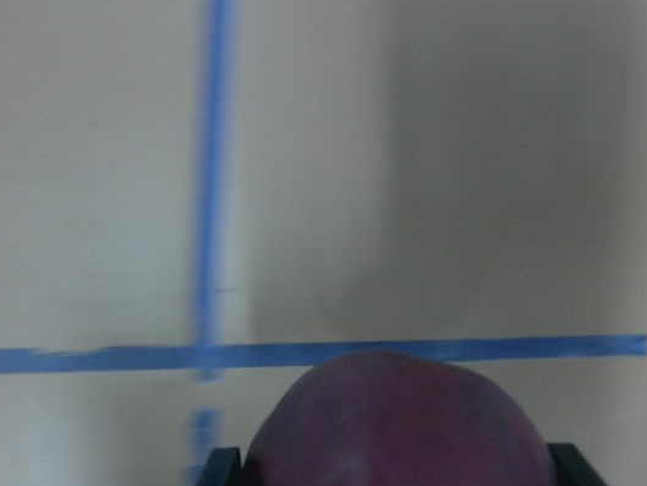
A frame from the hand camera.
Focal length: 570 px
How far does the camera sit from the spot at pixel <401, 43> in cm? 23.3 cm
quick check: the spot at pixel <67, 127> or the spot at pixel <296, 460> closer to cam? The spot at pixel <296, 460>
Depth reading at the spot at pixel <6, 459> in cm? 23.0 cm
How far is the spot at pixel <422, 219> from me, looking through this camera in cm? 24.1 cm
Find the distance between the spot at pixel <299, 49> and the camera. Use cm. 22.8 cm
From the camera, how far is the spot at pixel <447, 203> in cm? 24.1 cm
Compute the norm of the vector from the spot at pixel <299, 49> to the spot at pixel <6, 459>. Use cm. 20.2 cm
